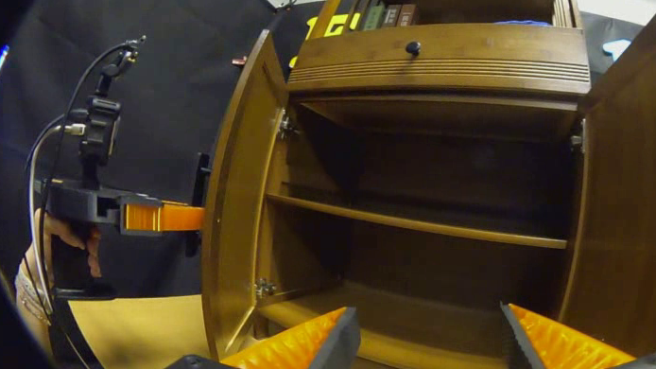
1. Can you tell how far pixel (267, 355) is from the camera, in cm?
10.4 cm
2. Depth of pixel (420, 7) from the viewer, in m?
0.868 m
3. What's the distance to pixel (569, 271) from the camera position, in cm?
28.5 cm
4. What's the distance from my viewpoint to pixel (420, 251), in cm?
78.5 cm
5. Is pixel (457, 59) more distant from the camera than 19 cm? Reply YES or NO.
YES
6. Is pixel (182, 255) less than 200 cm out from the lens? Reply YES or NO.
YES
